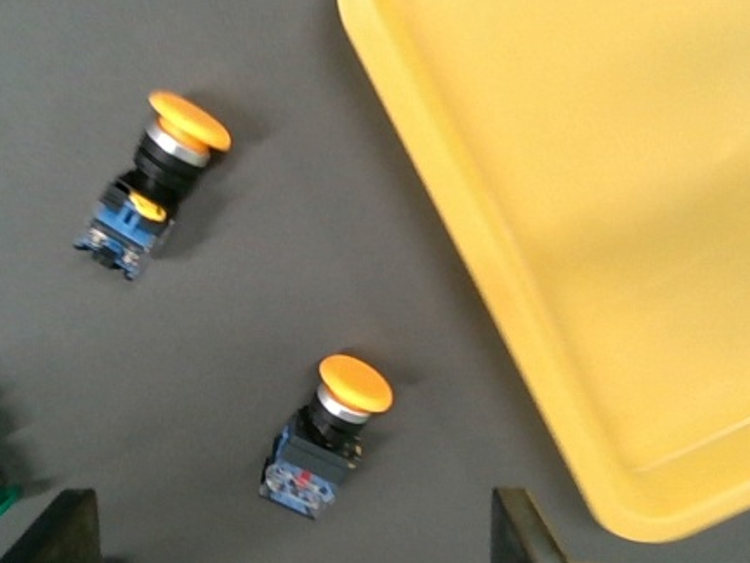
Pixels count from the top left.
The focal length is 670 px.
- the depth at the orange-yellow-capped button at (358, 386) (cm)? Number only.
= 32.1
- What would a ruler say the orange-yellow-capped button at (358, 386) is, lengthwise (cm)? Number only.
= 3.8
